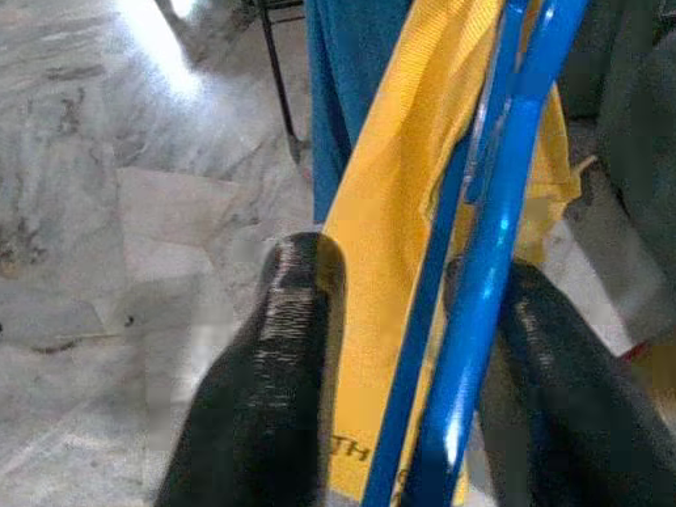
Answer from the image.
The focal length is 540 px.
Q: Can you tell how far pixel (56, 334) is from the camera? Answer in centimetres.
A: 98.9 cm
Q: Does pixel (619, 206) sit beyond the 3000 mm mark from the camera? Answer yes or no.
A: no
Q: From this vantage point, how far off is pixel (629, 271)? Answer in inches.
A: 39.1 in
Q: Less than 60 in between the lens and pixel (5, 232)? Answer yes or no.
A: yes
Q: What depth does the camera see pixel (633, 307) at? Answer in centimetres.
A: 93.9 cm
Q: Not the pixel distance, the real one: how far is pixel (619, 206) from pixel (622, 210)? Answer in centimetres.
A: 1.3 cm
